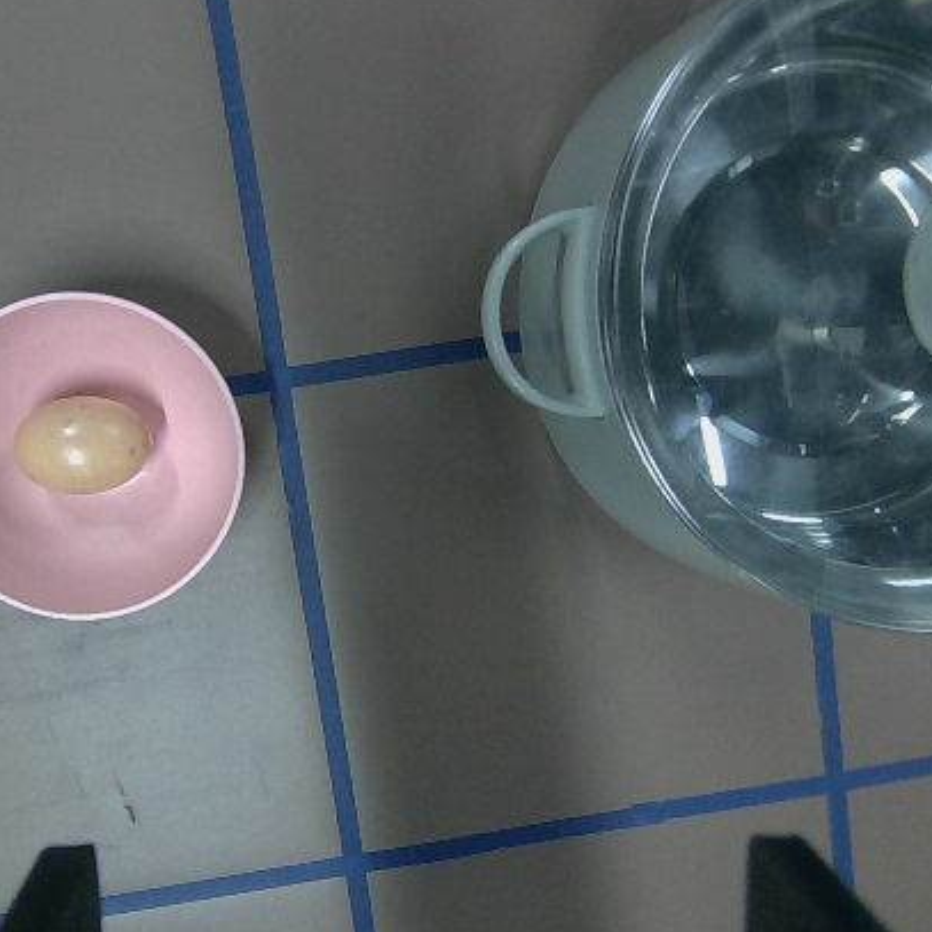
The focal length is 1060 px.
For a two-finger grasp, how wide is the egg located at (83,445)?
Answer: 2.2 in
